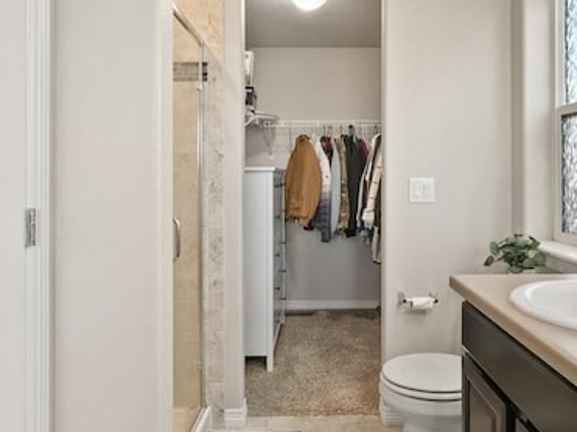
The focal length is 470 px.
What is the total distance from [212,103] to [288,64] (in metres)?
1.97

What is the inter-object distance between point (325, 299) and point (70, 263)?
3.24 meters

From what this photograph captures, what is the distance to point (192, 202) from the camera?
7.16 feet

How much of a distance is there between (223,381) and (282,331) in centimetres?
137

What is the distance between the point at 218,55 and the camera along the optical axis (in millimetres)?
2321

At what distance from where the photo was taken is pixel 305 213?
3.87 metres

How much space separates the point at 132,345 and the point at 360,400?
1.68m

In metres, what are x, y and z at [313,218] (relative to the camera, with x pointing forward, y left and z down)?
(3.95, -0.22, 0.01)

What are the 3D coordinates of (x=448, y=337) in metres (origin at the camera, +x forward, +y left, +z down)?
(2.38, -0.81, 0.60)

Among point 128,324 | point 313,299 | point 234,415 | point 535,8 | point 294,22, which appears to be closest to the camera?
point 128,324

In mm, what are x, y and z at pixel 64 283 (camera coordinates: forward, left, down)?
(1285, 571, 167)

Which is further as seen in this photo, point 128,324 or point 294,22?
point 294,22

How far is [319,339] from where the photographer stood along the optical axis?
3.61 meters

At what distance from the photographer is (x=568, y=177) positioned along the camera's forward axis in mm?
2035

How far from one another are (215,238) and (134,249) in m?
1.15

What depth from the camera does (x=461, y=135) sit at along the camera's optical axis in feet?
7.48

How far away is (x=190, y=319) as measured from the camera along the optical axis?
2.21 metres

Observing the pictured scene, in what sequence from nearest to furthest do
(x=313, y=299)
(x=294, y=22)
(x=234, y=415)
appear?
(x=234, y=415)
(x=294, y=22)
(x=313, y=299)

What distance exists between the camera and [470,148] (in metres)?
2.28

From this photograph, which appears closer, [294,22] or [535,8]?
[535,8]

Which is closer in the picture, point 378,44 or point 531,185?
point 531,185

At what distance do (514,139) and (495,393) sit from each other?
1.46 meters

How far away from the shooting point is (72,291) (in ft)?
4.22
